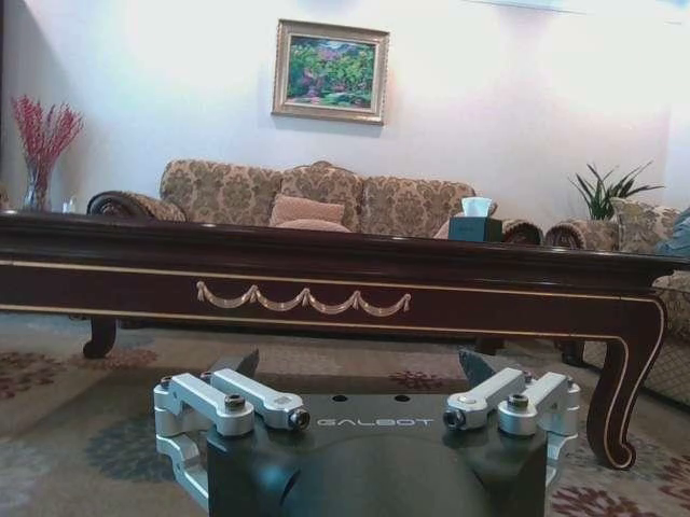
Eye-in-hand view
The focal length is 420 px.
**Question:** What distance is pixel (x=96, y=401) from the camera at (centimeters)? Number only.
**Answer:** 118.5

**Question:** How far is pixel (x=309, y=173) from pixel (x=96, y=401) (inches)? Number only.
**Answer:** 76.3

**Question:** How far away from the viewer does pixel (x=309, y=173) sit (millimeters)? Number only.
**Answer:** 2786

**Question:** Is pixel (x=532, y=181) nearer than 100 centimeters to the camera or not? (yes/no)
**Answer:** no

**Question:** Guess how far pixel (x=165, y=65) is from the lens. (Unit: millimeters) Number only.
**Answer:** 2915

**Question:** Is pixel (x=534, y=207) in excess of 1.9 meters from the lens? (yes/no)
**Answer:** yes

